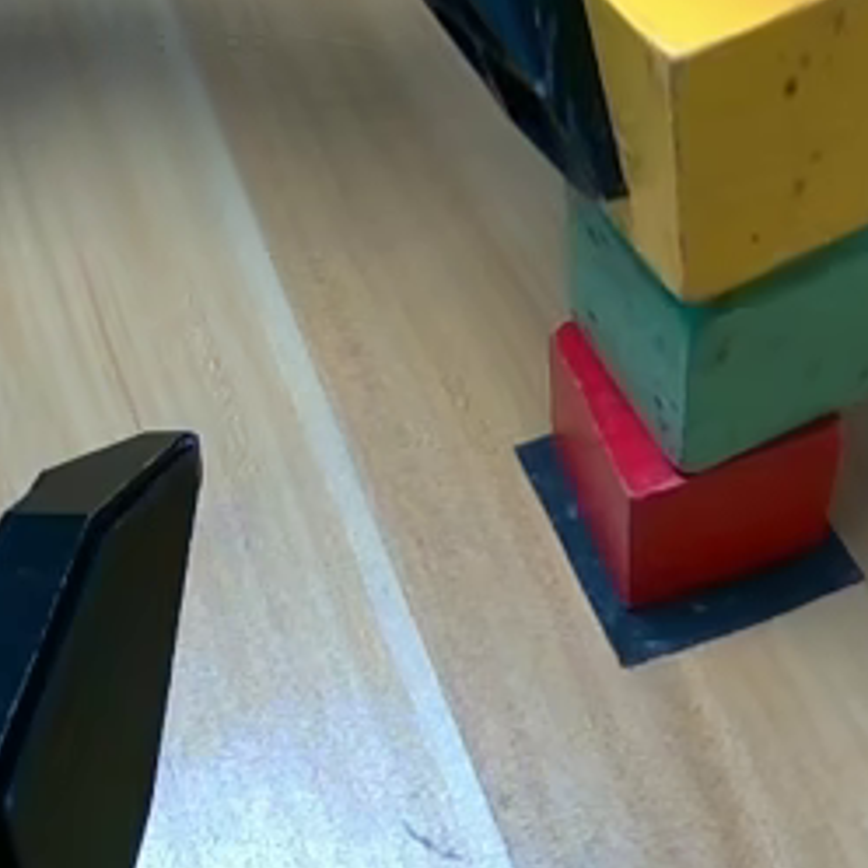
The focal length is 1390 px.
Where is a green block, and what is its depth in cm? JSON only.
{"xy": [747, 334], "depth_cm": 20.6}
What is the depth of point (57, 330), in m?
0.304
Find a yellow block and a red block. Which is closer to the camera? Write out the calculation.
Yellow block: pixel (754, 64), depth: about 16.9 cm
Red block: pixel (694, 498), depth: about 23.2 cm
Comparison: 16.9 < 23.2
Closer: yellow block
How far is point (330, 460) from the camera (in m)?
0.279
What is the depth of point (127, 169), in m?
0.335
